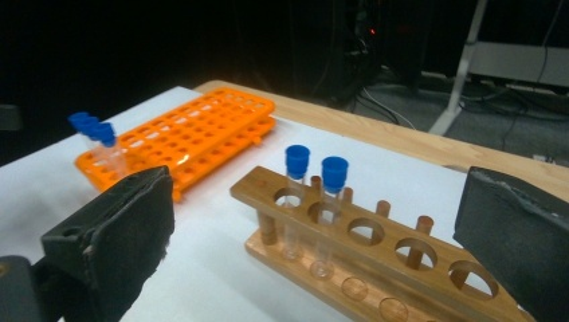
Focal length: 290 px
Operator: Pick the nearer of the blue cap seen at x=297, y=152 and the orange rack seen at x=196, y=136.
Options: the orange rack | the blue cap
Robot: the blue cap
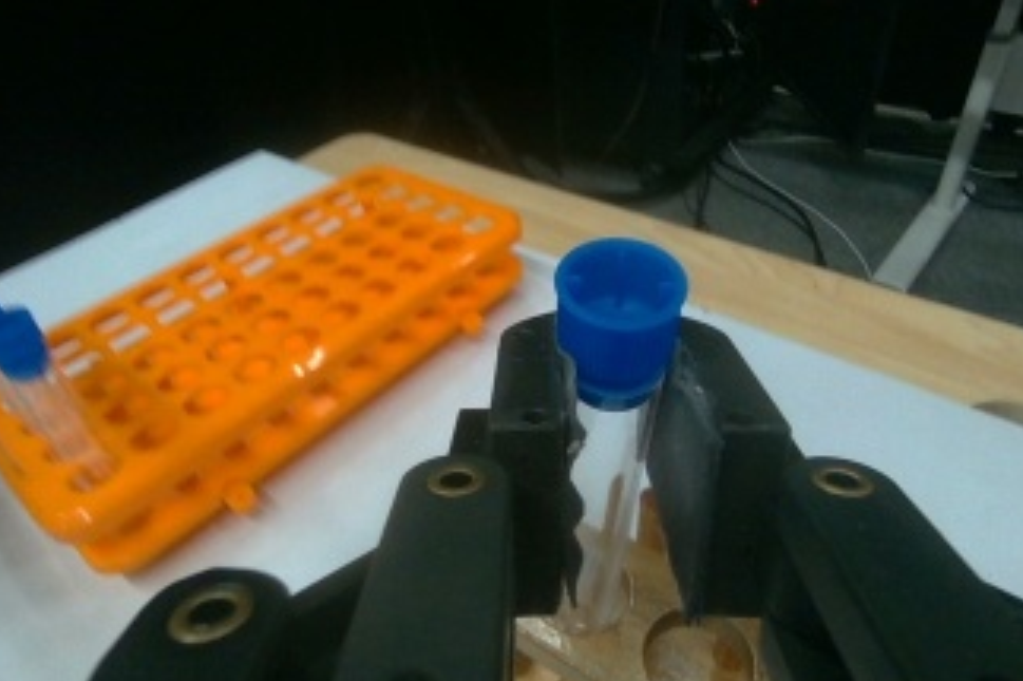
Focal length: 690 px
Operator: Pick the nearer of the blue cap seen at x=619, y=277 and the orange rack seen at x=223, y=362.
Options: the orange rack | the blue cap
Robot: the blue cap
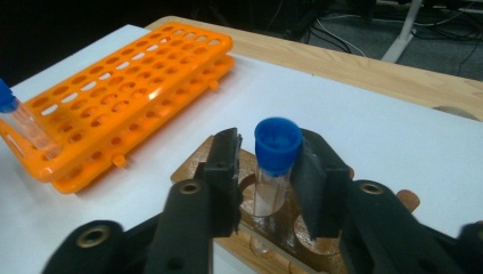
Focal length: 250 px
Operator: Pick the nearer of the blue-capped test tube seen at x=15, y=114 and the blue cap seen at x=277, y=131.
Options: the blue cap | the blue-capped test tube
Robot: the blue cap
